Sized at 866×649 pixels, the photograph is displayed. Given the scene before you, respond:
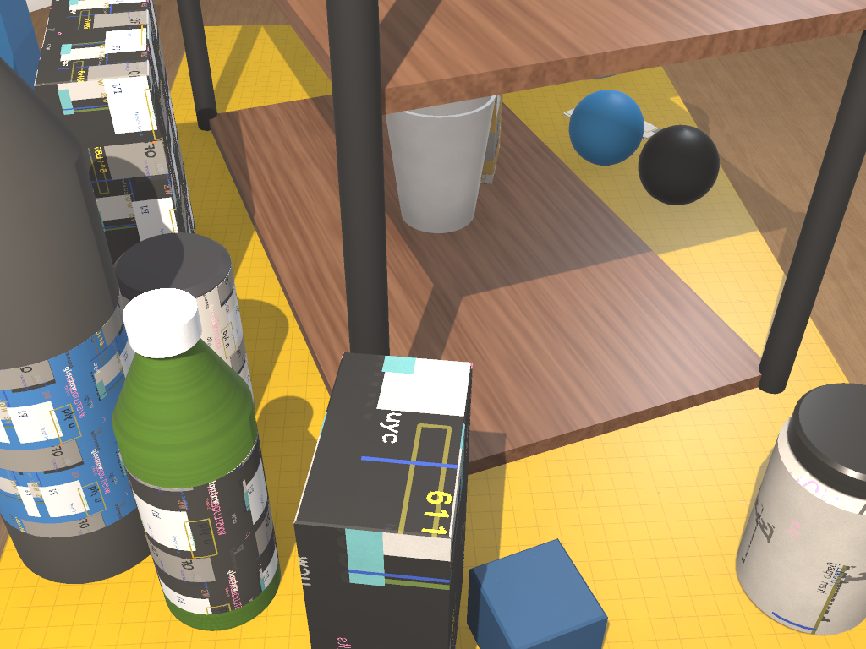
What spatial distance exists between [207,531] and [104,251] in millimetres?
136

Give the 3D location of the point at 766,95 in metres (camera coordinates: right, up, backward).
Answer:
(0.906, 0.623, -2.510)

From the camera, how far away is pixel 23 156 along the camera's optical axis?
0.36m

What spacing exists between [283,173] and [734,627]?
523 mm

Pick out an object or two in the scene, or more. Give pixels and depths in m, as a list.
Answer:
- box (387,505): 0.341 m

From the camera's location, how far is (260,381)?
62.0 cm

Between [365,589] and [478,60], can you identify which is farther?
[478,60]

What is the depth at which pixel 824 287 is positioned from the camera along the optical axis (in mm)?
1842

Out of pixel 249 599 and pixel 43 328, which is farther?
pixel 249 599

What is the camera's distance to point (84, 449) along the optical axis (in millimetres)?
441

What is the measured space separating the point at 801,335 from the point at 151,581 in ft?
1.36

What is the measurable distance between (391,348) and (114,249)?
7.45 inches

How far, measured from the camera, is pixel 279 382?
0.62 meters

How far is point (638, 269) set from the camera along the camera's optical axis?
701 mm

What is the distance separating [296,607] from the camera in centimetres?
48.6

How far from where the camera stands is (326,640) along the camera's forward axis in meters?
0.38

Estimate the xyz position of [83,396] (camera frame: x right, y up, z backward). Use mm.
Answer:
(-161, -33, -425)
